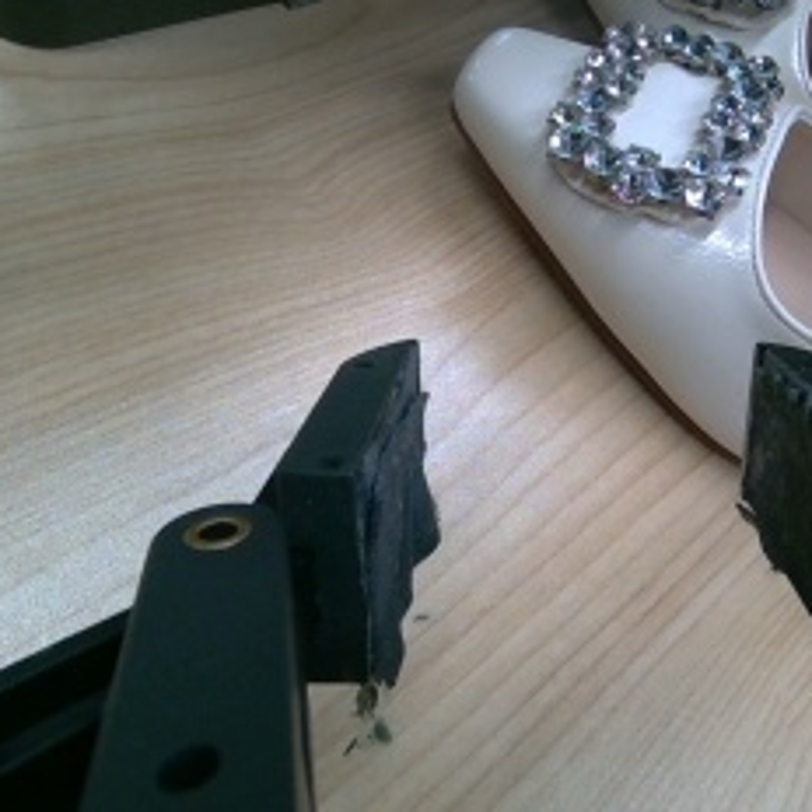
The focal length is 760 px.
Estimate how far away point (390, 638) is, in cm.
8.5
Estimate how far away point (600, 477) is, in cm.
16.3
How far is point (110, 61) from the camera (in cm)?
16.4
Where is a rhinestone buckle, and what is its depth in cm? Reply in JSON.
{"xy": [663, 113], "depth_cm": 15.9}
